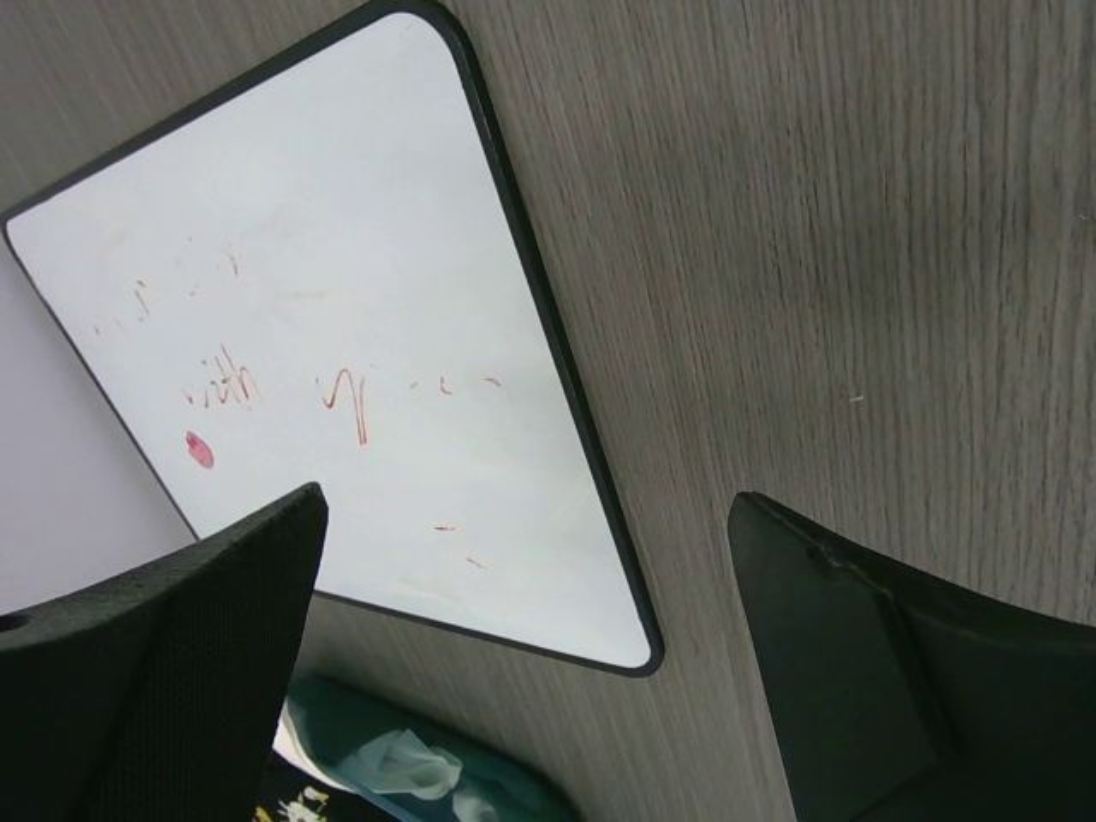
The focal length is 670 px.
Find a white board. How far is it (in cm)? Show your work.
Location: (286, 283)
Opposite edges: (212, 99), (529, 646)
Apparent span = sqrt((529 - 212)^2 + (646 - 99)^2) = 632 px
Actual span: about 29.8 cm
Distance from the camera = focal length * actual span / apparent span = 670 * 29.8 / 632 = 31.6 cm
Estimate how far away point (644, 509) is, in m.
0.269
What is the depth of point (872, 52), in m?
0.154
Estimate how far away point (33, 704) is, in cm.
6.1
